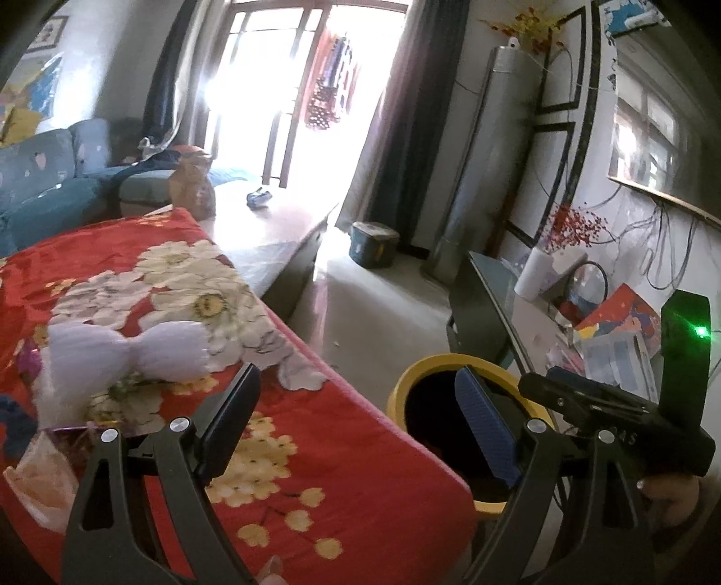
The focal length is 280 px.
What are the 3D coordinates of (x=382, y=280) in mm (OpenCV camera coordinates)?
(148, -96, 1760)

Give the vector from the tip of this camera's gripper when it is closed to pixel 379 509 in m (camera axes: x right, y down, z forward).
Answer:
(0.014, 0.117, 0.022)

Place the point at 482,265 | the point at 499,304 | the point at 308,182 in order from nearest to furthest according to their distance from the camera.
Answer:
the point at 499,304, the point at 482,265, the point at 308,182

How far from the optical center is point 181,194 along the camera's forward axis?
0.786m

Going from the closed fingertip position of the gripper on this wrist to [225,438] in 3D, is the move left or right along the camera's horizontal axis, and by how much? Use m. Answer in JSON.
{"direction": "left", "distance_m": 0.042}

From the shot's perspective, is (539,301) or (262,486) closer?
(262,486)

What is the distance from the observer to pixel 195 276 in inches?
12.92

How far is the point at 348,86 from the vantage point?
2.151 meters

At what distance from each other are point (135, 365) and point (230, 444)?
15.7 centimetres

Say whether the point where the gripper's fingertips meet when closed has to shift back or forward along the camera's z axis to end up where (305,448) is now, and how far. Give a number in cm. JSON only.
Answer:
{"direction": "forward", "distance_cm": 5.5}

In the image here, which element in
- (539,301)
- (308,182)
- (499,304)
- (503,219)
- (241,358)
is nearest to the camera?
(241,358)

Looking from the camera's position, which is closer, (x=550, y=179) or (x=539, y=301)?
(x=539, y=301)

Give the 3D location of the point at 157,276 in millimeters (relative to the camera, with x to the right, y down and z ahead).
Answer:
(-282, -27, 312)

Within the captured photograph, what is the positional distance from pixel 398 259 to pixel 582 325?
1.508m

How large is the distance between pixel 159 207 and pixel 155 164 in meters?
0.582

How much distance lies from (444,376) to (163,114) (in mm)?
2779

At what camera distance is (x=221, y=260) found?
37.2 cm

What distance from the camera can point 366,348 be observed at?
1185mm

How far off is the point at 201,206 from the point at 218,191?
49.3 centimetres

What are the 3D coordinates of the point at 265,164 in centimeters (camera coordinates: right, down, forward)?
(-83.0, -115.8, 216.8)

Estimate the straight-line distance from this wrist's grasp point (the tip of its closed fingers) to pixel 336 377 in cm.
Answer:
15.0

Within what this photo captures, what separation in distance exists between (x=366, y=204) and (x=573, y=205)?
1.395 meters

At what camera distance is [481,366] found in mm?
415

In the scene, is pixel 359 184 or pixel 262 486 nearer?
pixel 262 486

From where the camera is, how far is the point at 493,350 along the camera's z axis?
0.794 m

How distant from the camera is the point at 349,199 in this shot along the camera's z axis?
197.4 cm

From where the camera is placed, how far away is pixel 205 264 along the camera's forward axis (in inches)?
14.10
